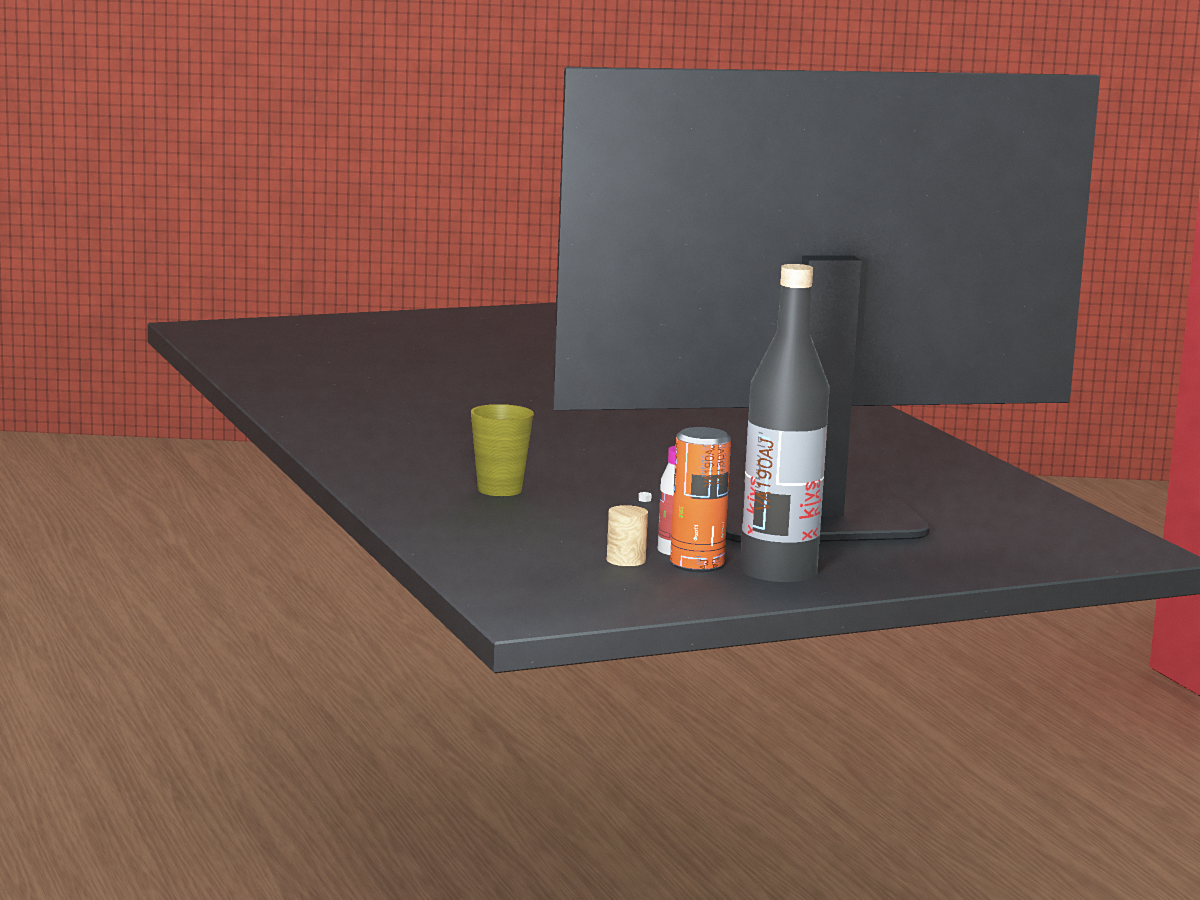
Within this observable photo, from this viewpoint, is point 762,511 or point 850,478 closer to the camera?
point 762,511

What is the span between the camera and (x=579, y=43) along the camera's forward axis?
5.187 metres

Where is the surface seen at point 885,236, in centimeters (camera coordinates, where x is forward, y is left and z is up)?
(250.4, -29.1, 21.8)

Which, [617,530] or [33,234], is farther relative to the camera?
[33,234]

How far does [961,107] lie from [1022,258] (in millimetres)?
175

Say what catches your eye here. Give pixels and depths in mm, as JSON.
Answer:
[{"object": "monitor", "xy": [844, 191], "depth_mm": 2481}, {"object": "cylinder", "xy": [627, 535], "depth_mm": 2382}]

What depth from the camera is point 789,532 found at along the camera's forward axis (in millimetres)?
2349

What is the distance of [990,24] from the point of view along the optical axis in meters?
5.161

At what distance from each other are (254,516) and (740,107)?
264.0cm

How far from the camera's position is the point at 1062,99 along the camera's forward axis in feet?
8.216

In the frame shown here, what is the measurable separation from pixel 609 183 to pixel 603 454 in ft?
1.453

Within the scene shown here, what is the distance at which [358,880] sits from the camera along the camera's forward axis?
3.319 meters

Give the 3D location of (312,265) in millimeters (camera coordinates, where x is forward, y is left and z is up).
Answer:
(5323, 624, 400)

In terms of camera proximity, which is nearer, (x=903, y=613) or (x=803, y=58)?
(x=903, y=613)

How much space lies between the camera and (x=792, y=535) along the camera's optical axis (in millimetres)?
2350

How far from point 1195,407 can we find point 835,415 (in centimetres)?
173.2

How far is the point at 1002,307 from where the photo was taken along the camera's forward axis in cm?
255.2

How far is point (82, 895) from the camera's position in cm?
324.2
